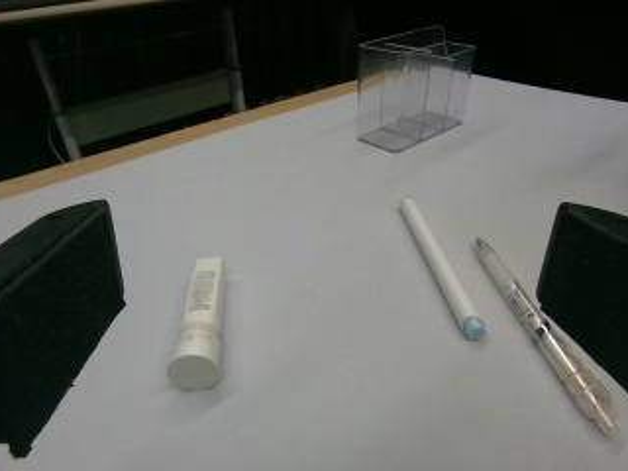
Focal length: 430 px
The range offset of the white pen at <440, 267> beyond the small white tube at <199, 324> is 0.05 m.
